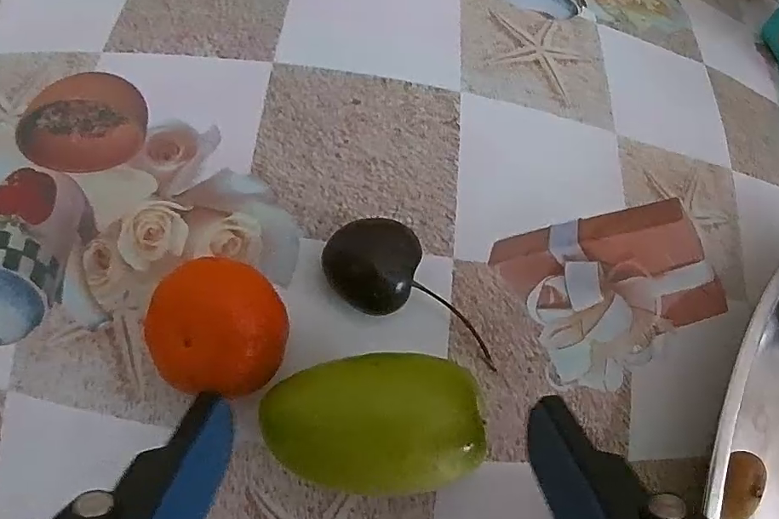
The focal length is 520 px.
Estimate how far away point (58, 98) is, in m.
0.16
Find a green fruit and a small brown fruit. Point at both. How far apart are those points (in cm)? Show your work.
Green fruit: at (377, 424), depth ≈ 11.4 cm
Small brown fruit: at (747, 477), depth ≈ 13.1 cm
Difference in the image plane ≈ 12.9 cm
Depth difference = 13.1 - 11.4 = 1.7 cm
Total distance = √(difference in the image plane² + depth difference²) = √(12.9² + 1.7²) = 13.0 cm
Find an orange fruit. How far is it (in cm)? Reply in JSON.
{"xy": [217, 323], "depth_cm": 11.7}
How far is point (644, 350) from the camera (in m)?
0.16
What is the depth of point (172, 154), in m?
0.16
